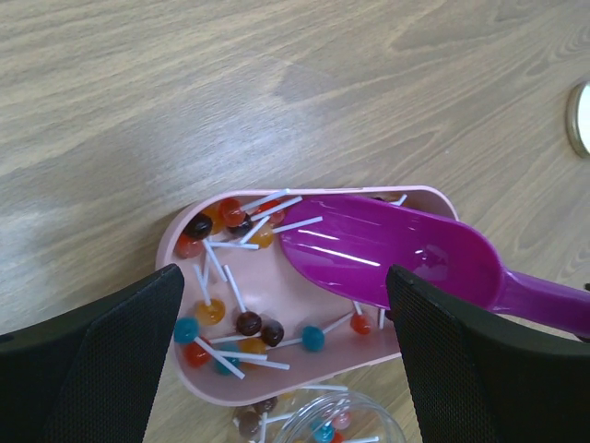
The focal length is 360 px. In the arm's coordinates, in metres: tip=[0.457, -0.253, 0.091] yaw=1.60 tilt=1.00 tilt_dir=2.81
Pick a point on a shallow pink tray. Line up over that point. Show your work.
Shallow pink tray: at (273, 288)
Where the gripper would land: (231, 262)
Gap right in the image ≈ 0.028 m
Gap up in the image ≈ -0.017 m
Image right, in the arm's axes = (cos(yaw), sin(yaw)) = (cos(1.60), sin(1.60)) = (-0.029, 1.000)
Image up, in the arm's axes = (-sin(yaw), cos(yaw)) = (-1.000, -0.029)
Move = gap right × image right + gap up × image up = 0.028 × (-0.029, 1.000) + (-0.017) × (-1.000, -0.029) = (0.016, 0.028) m
Target = tip + move = (0.457, -0.253) + (0.016, 0.028) = (0.473, -0.225) m
Length of the move = √(0.016² + 0.028²) = 0.032 m
Already lined up (within 0.02 m)? 0.032 ≥ 0.02, so no
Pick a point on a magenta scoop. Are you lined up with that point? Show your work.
Magenta scoop: at (345, 253)
Where the gripper would land: (231, 262)
Gap right in the image ≈ 0.064 m
Gap up in the image ≈ 0.004 m
Image right, in the arm's axes = (cos(yaw), sin(yaw)) = (cos(1.60), sin(1.60)) = (-0.029, 1.000)
Image up, in the arm's axes = (-sin(yaw), cos(yaw)) = (-1.000, -0.029)
Move = gap right × image right + gap up × image up = 0.064 × (-0.029, 1.000) + 0.004 × (-1.000, -0.029) = (-0.006, 0.064) m
Target = tip + move = (0.457, -0.253) + (-0.006, 0.064) = (0.451, -0.189) m
Length of the move = √((-0.006)² + 0.064²) = 0.064 m
Lined up (within 0.02 m)? 0.064 ≥ 0.02, so no
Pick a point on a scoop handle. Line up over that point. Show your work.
Scoop handle: at (560, 306)
Where the gripper would land: (231, 262)
Gap right in the image ≈ 0.139 m
Gap up in the image ≈ -0.022 m
Image right, in the arm's axes = (cos(yaw), sin(yaw)) = (cos(1.60), sin(1.60)) = (-0.029, 1.000)
Image up, in the arm's axes = (-sin(yaw), cos(yaw)) = (-1.000, -0.029)
Move = gap right × image right + gap up × image up = 0.139 × (-0.029, 1.000) + (-0.022) × (-1.000, -0.029) = (0.018, 0.140) m
Target = tip + move = (0.457, -0.253) + (0.018, 0.140) = (0.475, -0.113) m
Length of the move = √(0.018² + 0.140²) = 0.141 m
Already lined up (within 0.02 m)? 0.141 ≥ 0.02, so no
